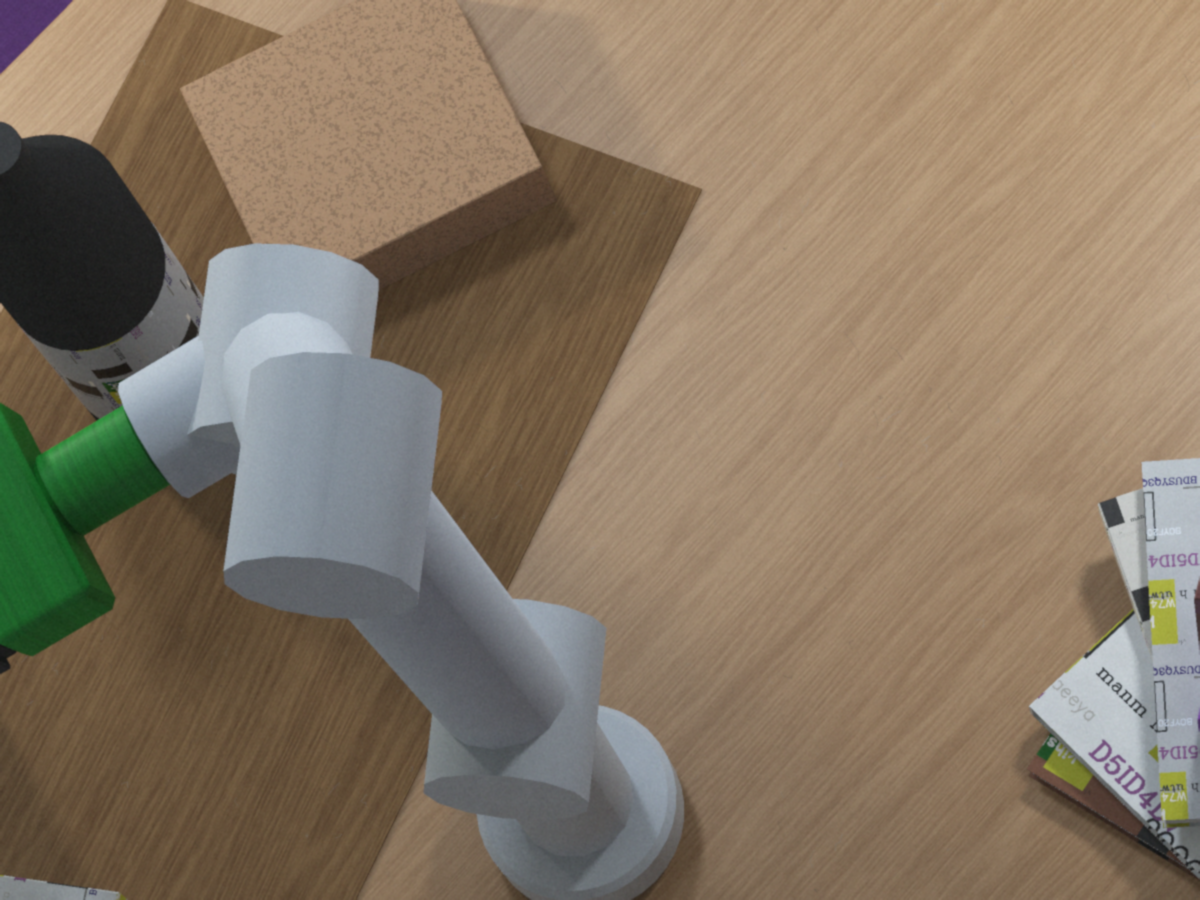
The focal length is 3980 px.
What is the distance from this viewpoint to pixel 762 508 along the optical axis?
2141mm

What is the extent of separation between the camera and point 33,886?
1.962m

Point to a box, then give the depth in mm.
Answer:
[371, 137], 2205 mm

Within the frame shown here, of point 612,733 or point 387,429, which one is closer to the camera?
point 387,429

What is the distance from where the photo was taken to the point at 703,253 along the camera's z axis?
220.0cm

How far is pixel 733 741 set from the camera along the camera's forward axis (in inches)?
82.62

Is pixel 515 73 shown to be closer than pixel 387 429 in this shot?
No

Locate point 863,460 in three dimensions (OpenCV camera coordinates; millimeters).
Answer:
(142, 6, 2141)

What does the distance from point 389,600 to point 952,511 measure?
1.881 ft

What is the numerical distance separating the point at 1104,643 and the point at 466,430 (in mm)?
376

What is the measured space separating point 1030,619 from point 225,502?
44.9 centimetres

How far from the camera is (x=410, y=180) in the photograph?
2191 mm

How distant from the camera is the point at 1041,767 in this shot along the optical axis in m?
2.051

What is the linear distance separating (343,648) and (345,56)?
0.335 metres

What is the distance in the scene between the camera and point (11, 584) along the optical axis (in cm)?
182.2

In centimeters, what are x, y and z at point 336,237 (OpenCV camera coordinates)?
(-14.5, -11.7, 218.7)

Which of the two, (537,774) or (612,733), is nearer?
(537,774)

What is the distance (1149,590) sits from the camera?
2.027 metres
